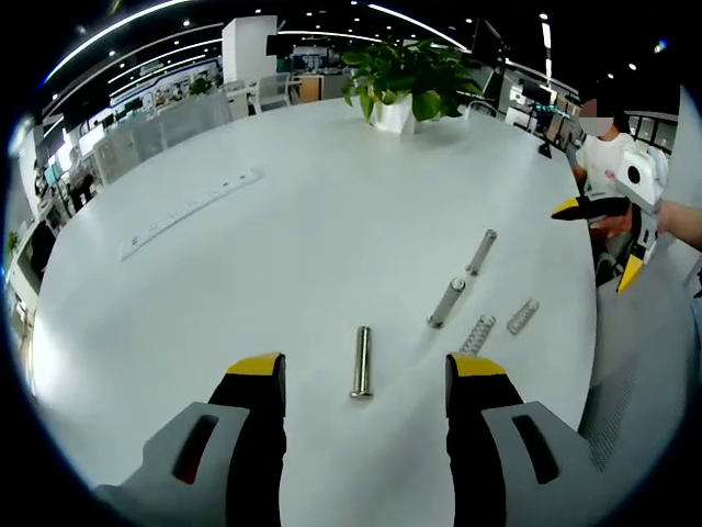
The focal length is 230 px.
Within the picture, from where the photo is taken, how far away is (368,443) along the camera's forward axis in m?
0.13

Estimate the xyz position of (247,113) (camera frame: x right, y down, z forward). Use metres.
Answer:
(-1.345, -1.712, 2.157)

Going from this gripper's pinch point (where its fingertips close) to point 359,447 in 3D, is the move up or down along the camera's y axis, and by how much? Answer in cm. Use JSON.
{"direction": "down", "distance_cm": 7.6}

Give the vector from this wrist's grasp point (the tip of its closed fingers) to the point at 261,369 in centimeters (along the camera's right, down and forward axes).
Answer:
(-4.5, -1.1, -3.2)

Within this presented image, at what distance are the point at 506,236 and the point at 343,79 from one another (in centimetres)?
493.3

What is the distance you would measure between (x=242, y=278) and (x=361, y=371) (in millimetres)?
152

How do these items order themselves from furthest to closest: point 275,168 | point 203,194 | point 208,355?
point 275,168, point 203,194, point 208,355

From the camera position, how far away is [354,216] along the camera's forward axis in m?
0.30

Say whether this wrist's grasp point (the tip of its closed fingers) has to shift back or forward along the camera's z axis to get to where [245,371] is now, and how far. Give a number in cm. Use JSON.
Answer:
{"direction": "back", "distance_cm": 3.5}

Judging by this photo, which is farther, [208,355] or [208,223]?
[208,223]

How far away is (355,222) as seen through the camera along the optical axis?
0.954ft

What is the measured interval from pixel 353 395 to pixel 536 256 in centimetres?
30.6

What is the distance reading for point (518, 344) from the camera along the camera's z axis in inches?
7.05

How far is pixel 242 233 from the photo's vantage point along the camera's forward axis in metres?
0.27

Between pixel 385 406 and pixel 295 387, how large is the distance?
70mm

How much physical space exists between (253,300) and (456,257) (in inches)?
8.89

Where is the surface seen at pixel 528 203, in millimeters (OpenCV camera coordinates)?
(342, -108, 373)

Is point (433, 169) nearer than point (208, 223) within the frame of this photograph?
No

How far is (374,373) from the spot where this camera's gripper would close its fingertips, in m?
0.06

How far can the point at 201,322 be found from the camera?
7.10 inches

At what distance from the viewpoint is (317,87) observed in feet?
11.39

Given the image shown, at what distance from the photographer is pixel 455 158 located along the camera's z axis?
19.07 inches

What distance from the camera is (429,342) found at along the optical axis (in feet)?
0.61

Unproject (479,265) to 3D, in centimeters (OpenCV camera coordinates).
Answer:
(13.0, 0.9, 22.9)

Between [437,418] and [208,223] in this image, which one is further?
[208,223]

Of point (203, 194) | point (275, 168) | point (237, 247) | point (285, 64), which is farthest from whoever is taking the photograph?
point (285, 64)

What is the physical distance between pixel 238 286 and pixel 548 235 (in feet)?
1.54
